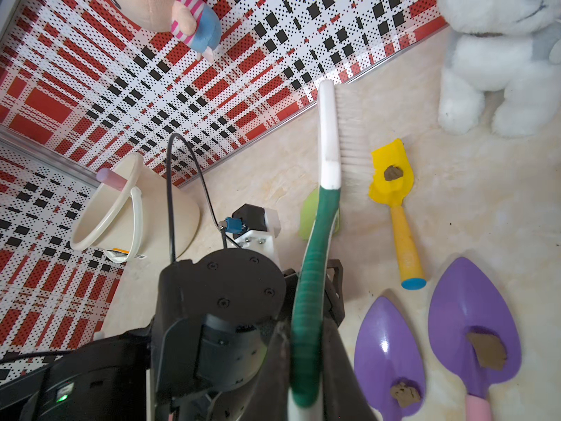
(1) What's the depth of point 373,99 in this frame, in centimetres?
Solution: Its depth is about 43.7 cm.
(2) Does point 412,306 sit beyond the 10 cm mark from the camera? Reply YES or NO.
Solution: YES
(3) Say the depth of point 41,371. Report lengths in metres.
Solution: Roughly 0.159 m from the viewpoint.
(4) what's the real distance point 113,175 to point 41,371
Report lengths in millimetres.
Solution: Best guess: 385 mm.
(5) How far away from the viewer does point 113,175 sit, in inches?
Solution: Somewhere near 18.6 in.
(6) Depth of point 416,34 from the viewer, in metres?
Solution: 0.460 m.
